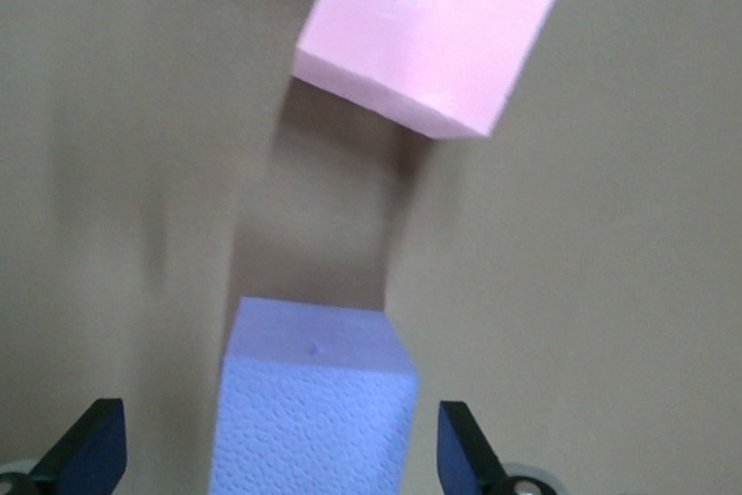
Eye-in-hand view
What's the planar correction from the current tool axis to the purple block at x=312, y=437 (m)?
Right 0.010 m, down 0.003 m.
